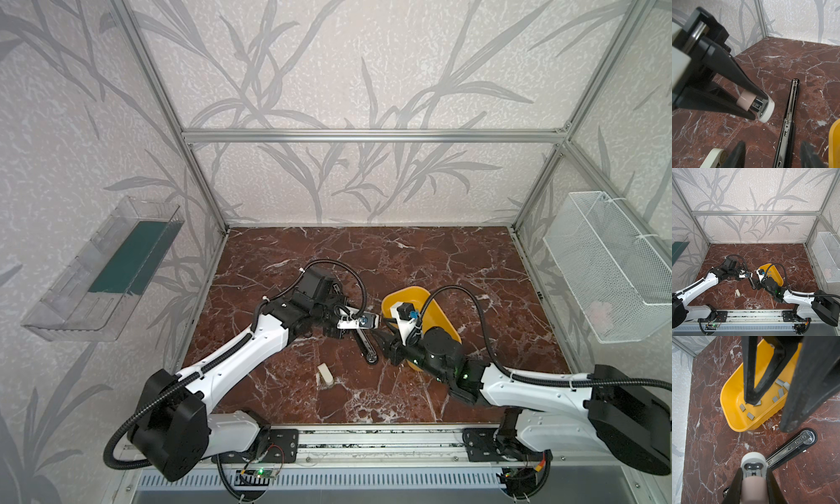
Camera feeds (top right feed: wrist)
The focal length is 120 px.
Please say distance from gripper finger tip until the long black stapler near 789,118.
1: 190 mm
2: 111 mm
1

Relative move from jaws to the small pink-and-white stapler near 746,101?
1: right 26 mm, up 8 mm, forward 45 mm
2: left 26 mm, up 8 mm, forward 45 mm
2

